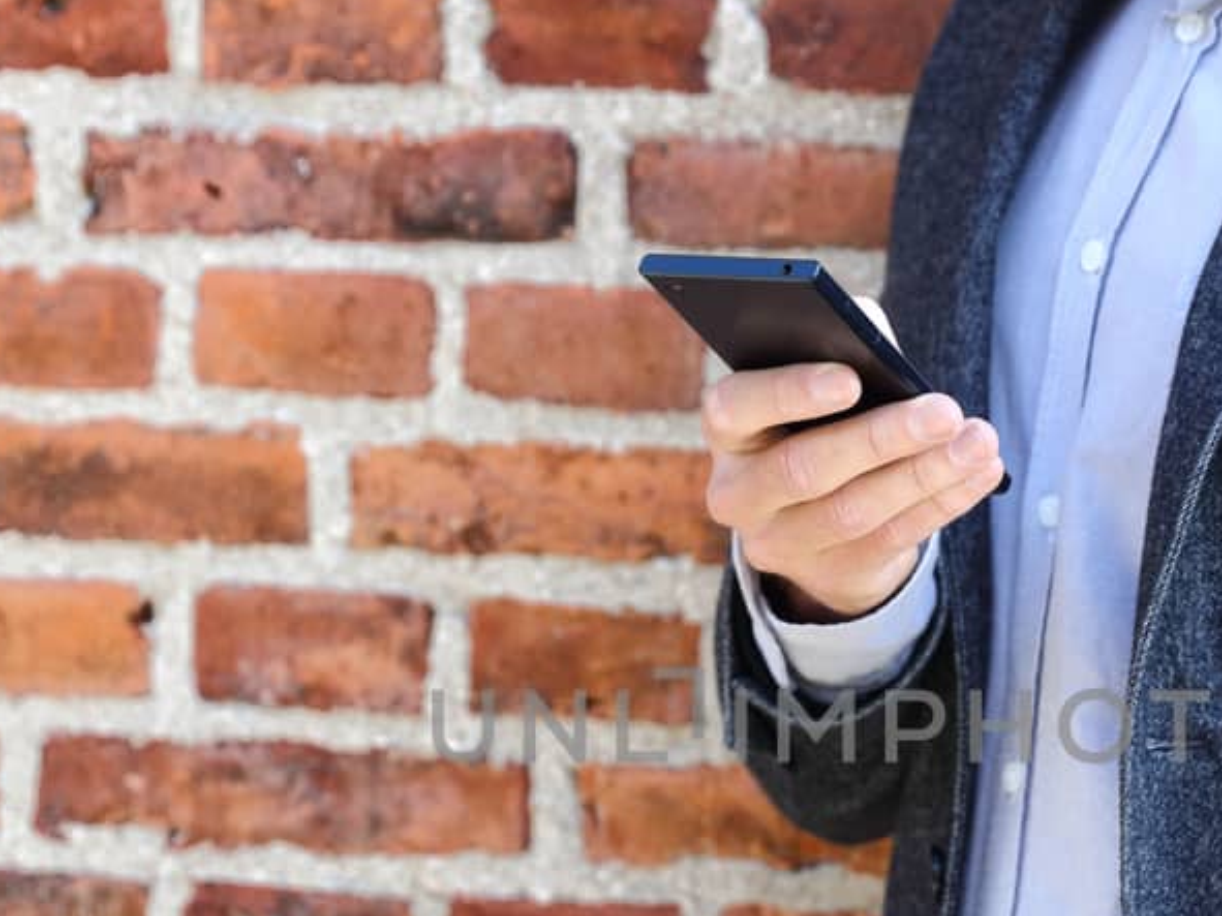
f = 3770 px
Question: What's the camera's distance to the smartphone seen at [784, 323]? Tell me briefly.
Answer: 4.0 ft from the camera.

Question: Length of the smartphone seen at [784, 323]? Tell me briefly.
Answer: Looks like 0.5 ft.

